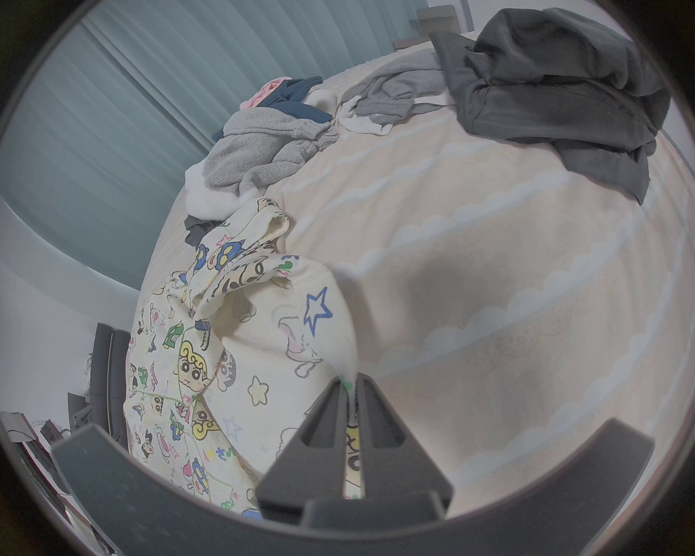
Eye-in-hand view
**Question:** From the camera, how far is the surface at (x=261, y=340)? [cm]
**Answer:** 13 centimeters

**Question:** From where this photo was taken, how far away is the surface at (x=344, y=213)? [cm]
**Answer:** 17 centimeters

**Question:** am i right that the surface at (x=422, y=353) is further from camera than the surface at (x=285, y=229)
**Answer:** no

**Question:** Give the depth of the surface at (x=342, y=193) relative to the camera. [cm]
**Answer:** 18 centimeters

